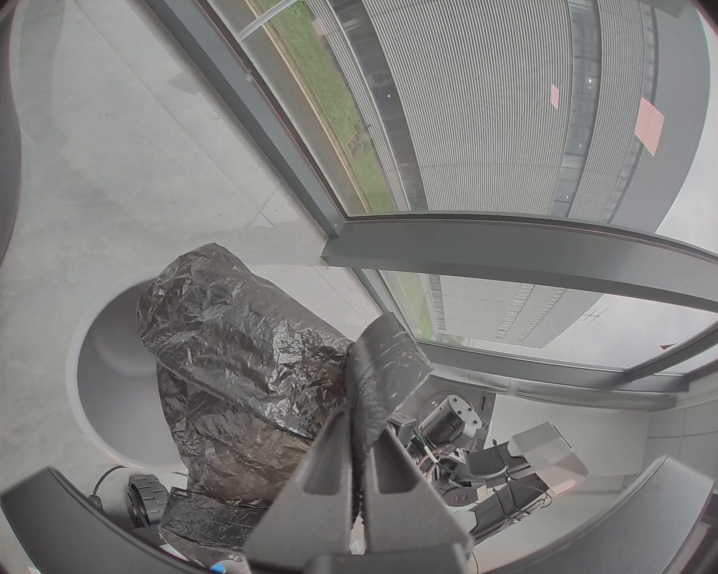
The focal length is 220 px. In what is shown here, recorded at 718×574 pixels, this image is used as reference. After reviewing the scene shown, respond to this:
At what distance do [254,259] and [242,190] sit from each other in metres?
0.168

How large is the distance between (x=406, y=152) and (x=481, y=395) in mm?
1951

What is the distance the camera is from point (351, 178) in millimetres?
618

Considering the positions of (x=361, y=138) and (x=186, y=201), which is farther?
(x=361, y=138)

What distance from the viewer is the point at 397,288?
1145mm

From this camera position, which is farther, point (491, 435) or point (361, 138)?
point (491, 435)

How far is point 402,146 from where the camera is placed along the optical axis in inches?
19.15

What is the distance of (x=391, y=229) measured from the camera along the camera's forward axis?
670 millimetres

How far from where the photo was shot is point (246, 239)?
0.484m

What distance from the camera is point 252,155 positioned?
45.8cm

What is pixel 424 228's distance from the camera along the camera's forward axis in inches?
24.61

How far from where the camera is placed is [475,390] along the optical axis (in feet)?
5.614

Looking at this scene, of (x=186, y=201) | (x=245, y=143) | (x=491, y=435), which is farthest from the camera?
(x=491, y=435)

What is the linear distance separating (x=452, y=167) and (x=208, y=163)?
1.820ft

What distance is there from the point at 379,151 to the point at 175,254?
531 mm

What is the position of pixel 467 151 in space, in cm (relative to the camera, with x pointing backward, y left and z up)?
(-43.7, -25.0, 31.3)

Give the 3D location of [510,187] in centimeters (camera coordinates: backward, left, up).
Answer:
(-47.0, -38.2, 25.0)

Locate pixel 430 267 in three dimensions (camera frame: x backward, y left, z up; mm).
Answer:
(-595, -194, 52)

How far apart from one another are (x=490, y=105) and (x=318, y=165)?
18.06 inches

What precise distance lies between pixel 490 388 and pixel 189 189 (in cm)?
237.7

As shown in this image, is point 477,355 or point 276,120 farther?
point 477,355

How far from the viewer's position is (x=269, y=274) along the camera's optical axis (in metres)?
0.562

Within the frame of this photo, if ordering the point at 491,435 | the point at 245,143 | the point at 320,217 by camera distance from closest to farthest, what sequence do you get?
1. the point at 245,143
2. the point at 320,217
3. the point at 491,435
